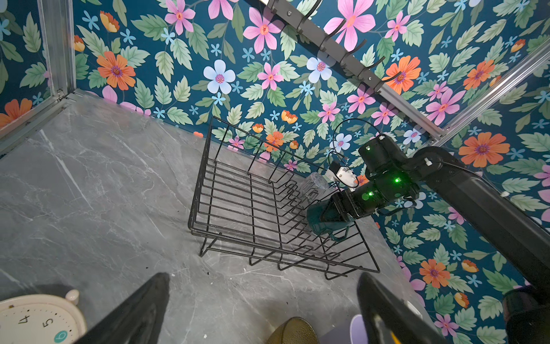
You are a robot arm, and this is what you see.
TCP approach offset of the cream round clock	0.064 metres
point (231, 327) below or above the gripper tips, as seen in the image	below
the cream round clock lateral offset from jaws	left by 0.251 metres
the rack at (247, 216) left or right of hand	left
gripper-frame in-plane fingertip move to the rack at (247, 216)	left by 0.039 metres, down by 0.233 metres
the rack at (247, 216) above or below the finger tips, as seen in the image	above
